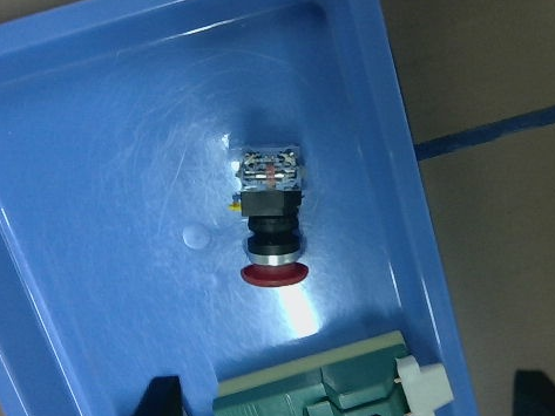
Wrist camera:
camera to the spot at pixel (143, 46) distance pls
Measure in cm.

approximately 28.7 cm

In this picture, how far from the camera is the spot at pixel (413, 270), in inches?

approximately 11.9 in

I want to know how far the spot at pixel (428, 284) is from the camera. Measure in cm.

approximately 29.6 cm

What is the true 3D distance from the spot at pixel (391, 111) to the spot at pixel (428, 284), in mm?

approximately 97 mm

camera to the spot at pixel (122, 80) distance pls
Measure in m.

approximately 0.292 m

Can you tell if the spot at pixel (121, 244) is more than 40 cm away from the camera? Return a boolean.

false

